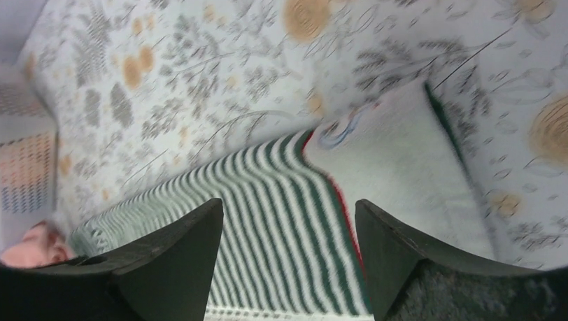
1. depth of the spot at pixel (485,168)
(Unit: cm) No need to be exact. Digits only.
18
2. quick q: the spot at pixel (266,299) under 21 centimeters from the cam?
no
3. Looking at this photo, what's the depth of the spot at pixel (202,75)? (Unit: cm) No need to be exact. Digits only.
31
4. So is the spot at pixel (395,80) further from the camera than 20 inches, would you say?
no
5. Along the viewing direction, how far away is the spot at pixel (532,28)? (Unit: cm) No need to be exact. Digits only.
15
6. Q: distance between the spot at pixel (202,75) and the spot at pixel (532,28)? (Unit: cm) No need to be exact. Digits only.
26
